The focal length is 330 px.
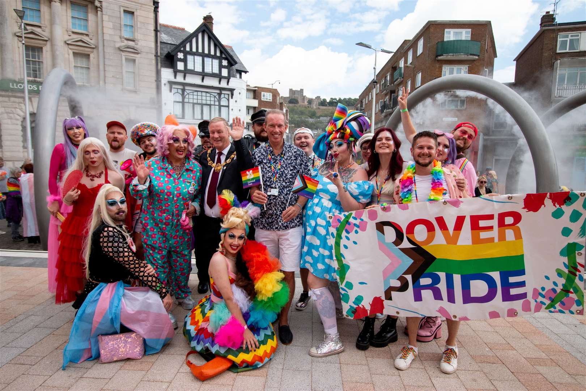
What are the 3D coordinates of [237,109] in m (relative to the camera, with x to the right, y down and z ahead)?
(-4.73, -7.33, 28.20)

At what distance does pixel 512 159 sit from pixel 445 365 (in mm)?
9807

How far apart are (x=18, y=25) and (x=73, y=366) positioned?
21148 mm

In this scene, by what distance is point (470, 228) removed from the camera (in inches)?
103

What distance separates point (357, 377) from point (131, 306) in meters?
2.00

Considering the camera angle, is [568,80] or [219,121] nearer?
[219,121]

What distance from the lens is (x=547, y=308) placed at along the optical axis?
2.55 m

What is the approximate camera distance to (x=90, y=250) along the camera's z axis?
113 inches

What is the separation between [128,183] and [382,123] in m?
41.3

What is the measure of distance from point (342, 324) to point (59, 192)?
348cm

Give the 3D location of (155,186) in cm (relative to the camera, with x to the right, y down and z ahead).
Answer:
(-140, -9, 333)

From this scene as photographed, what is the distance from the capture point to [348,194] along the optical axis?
2.92 meters

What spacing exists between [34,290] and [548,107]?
2774 cm

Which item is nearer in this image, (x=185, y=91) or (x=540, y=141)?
(x=540, y=141)

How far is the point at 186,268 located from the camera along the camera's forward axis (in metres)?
3.70

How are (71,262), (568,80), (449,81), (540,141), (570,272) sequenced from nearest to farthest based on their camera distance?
(570,272) < (71,262) < (540,141) < (449,81) < (568,80)

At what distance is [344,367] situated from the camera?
277cm

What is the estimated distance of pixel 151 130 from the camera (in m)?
4.08

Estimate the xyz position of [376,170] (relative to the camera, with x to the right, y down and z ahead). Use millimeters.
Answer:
(810, -242, 3209)

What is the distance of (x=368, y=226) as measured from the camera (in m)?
2.80

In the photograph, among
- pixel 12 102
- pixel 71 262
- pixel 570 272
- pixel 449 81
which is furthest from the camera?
pixel 12 102

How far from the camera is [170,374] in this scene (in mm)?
2633
